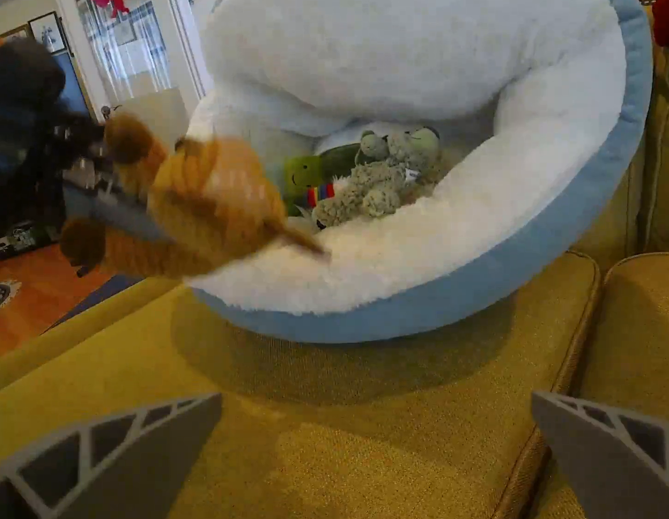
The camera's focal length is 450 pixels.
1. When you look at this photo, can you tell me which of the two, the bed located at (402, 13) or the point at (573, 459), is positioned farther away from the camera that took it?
bed located at (402, 13)
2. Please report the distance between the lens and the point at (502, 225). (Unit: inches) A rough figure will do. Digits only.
11
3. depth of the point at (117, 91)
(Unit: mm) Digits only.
3480
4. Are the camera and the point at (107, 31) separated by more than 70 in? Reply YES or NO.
YES
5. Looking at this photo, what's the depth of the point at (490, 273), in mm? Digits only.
293
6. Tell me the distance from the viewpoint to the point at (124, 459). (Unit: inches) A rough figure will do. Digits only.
3
